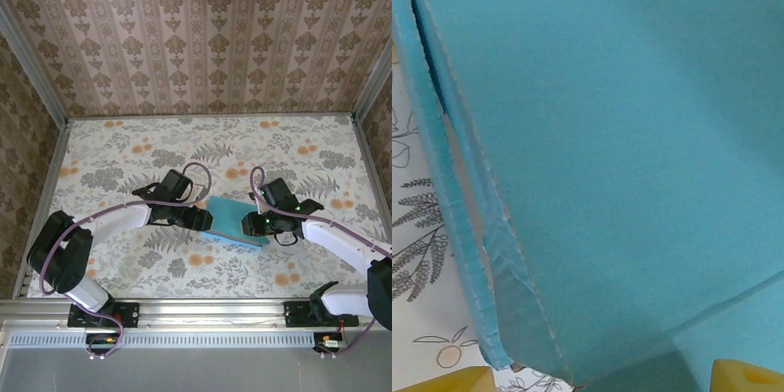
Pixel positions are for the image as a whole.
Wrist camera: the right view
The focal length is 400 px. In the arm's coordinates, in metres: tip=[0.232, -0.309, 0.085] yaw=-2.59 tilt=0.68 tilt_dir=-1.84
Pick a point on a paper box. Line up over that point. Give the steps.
Paper box: pixel (672, 162)
Going straight down, the gripper lands at: (600, 381)
Gap right in the picture ~ 0.030 m
Gap up in the picture ~ 0.054 m
Picture right, in the arm's axes = (cos(yaw), sin(yaw)) = (cos(-2.59), sin(-2.59)) = (-0.852, -0.524)
Picture up, in the arm's axes = (-sin(yaw), cos(yaw)) = (0.524, -0.852)
Move = gap right * picture right + gap up * picture up = 0.030 * (-0.852, -0.524) + 0.054 * (0.524, -0.852) = (0.003, -0.062) m
Target = tip + move = (0.232, -0.309) + (0.003, -0.062) = (0.235, -0.371) m
Length of the move = sqrt(0.003**2 + (-0.062)**2) = 0.062 m
Lined up before the move (within 0.02 m)? 0.062 >= 0.02, so no
